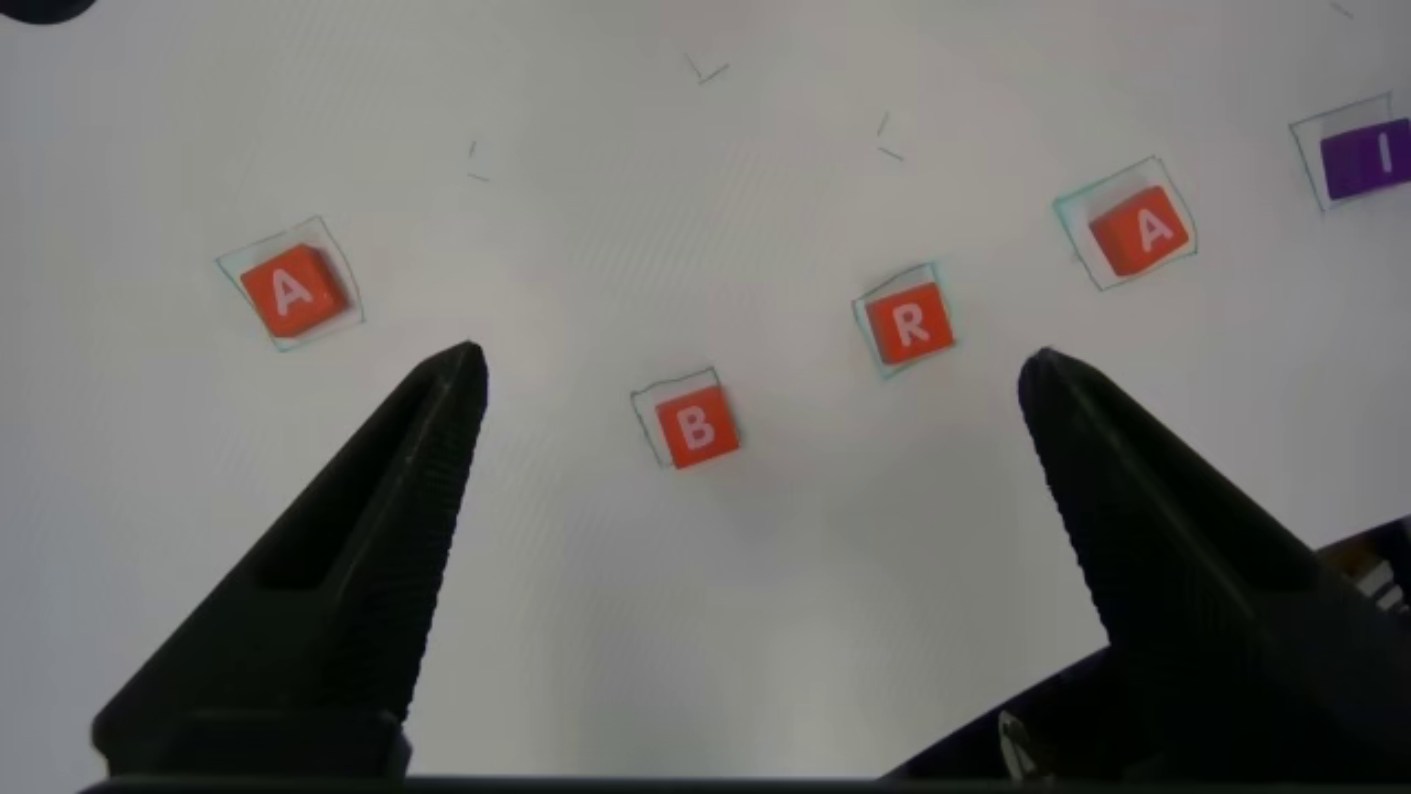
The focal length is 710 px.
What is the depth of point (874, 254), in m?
0.325
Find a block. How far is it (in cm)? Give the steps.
Pixel: (1138, 232)
Endpoints: (1122, 201), (1156, 260)
Size in pixels = sqrt((1156 - 1122)^2 + (260 - 201)^2) = 68 px
Real size: about 3.1 cm
Depth = focal length * real size / size in pixels = 710 * 3.1 / 68 = 32.4 cm
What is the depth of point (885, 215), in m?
0.324
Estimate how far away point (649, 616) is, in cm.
32.7
